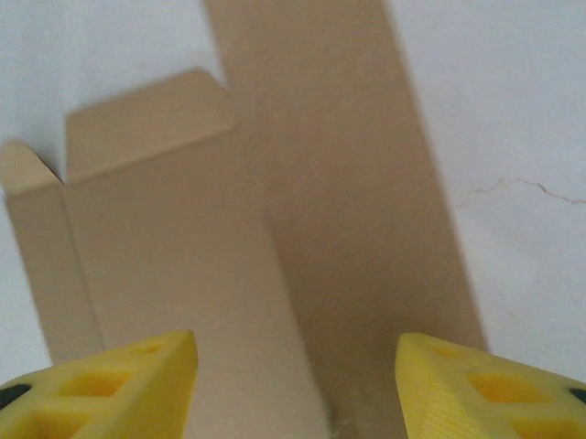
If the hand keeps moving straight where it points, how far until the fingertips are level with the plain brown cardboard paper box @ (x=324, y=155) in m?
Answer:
0.030 meters
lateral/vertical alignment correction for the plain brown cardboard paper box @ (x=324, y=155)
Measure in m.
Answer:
right: 0.008 meters, then up: 0.043 meters
